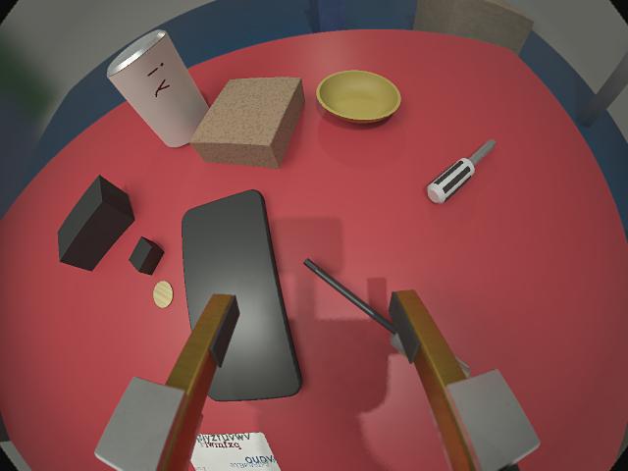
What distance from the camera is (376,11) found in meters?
1.43

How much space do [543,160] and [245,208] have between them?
13.41 inches

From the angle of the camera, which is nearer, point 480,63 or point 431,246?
point 431,246

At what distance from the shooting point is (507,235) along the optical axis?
159mm

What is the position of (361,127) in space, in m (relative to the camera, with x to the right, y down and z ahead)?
(0.045, -0.103, 0.204)

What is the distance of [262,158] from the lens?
0.18m

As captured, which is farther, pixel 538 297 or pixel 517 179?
pixel 517 179

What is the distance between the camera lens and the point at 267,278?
160 millimetres

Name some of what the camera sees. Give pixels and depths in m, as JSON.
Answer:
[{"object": "bowl", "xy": [358, 96], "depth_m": 0.213}, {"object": "block", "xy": [146, 256], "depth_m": 0.164}, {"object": "screwdriver", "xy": [456, 175], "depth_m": 0.161}, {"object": "phone", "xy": [248, 272], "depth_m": 0.163}, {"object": "box", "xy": [250, 122], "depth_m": 0.174}, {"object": "can", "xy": [159, 87], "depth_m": 0.144}]

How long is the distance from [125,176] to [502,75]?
0.58 meters

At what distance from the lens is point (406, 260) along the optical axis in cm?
16.3

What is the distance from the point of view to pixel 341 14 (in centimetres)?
92.9

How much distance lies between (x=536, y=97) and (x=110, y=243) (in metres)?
0.64

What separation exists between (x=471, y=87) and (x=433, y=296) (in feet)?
0.91

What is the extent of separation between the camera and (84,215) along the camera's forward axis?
151 millimetres

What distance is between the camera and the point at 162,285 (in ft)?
0.56

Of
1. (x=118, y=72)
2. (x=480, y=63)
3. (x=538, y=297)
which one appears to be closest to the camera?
(x=118, y=72)

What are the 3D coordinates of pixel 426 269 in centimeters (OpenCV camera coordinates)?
(8.3, 2.5, 16.0)
